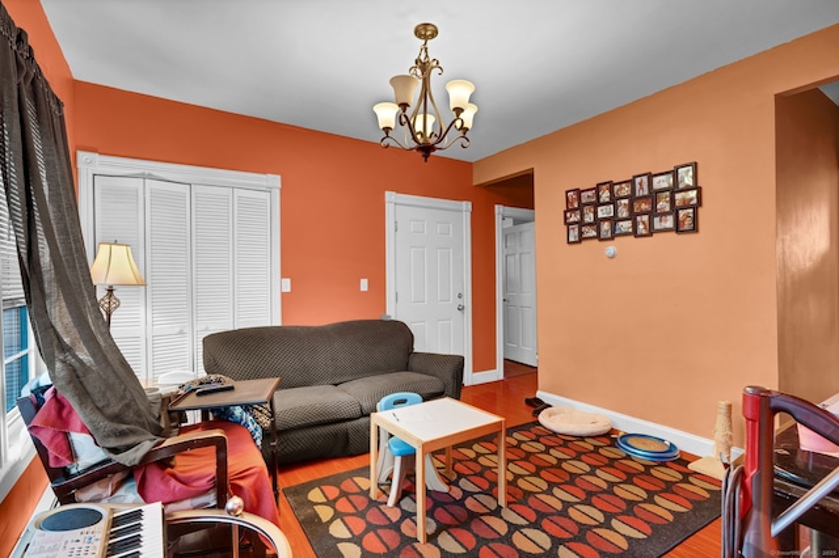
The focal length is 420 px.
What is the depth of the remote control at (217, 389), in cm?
220.5
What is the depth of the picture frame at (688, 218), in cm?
293.4
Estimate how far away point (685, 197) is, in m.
2.926
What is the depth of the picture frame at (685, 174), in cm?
293.7
